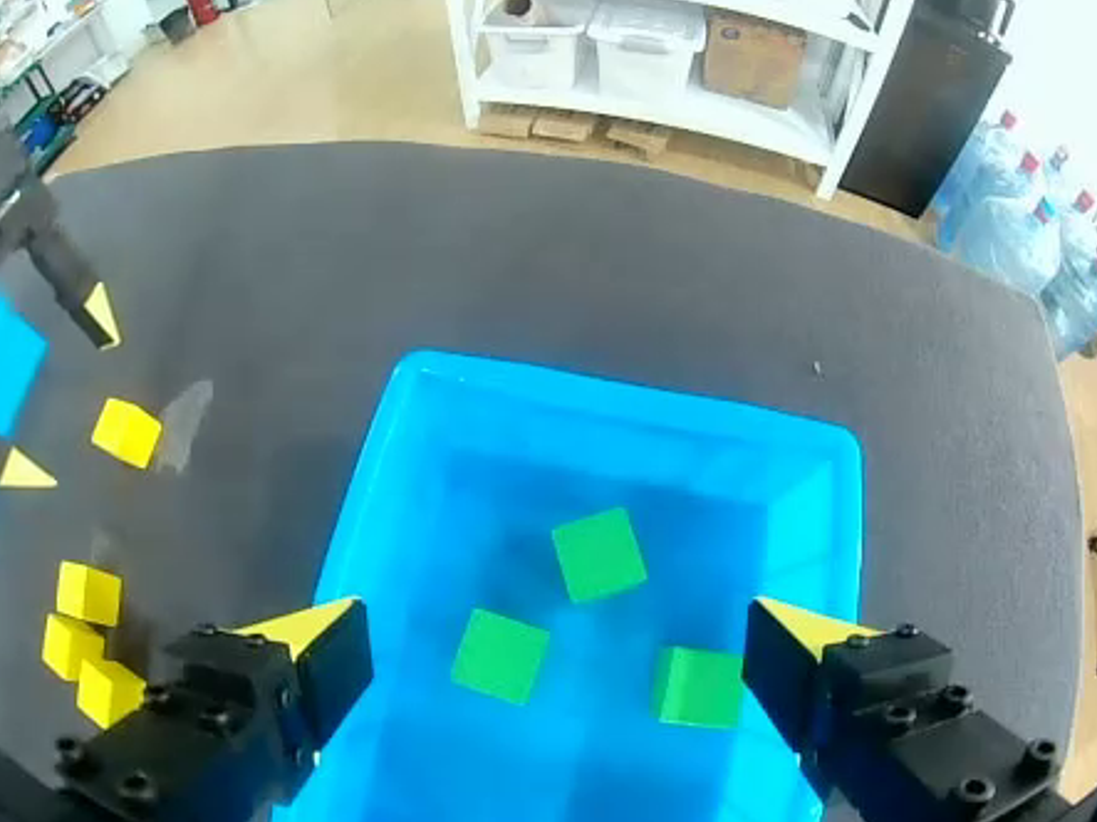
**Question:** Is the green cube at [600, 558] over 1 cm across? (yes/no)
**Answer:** yes

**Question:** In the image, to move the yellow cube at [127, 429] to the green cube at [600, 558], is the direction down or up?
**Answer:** down

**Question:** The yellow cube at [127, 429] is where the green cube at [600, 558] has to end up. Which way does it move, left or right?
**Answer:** left

